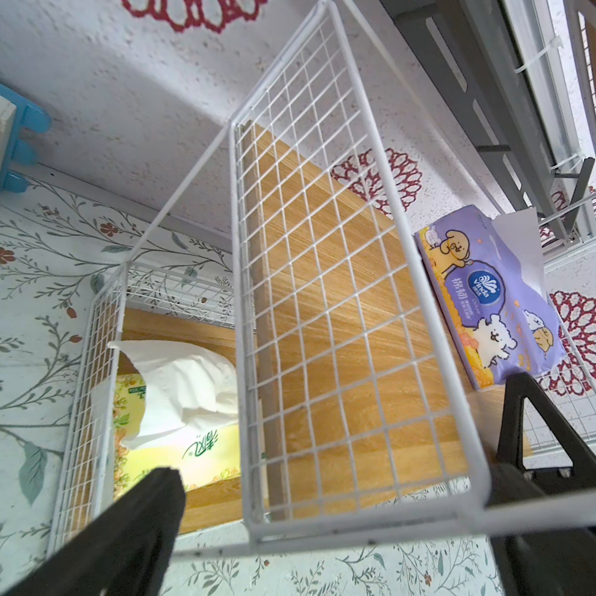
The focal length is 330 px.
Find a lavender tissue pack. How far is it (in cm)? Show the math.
Location: (501, 319)
Endpoints: (452, 213), (525, 371)
Apparent size = sqrt((525 - 452)^2 + (371 - 213)^2) = 174 px
Actual size: about 13.7 cm
Distance from the camera = focal length * actual size / apparent size = 330 * 13.7 / 174 = 26.0 cm
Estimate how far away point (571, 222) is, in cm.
47.3
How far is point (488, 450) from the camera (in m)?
0.232
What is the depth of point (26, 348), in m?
0.272
